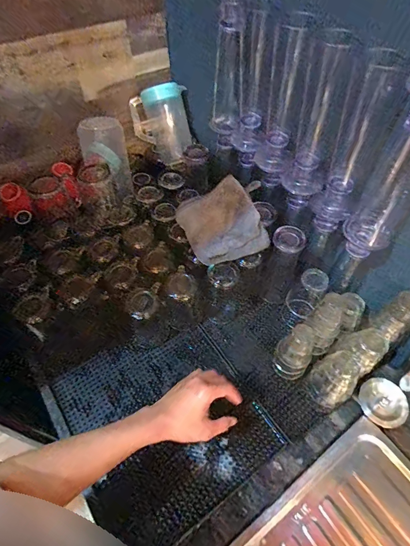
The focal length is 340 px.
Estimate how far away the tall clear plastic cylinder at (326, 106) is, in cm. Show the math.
Edge pixels: (347, 29), (296, 208)
Real size: about 31.6 cm
Apparent size = sqrt((347 - 296)^2 + (208 - 29)^2) = 186 px
Depth = focal length * real size / apparent size = 340 * 31.6 / 186 = 57.8 cm
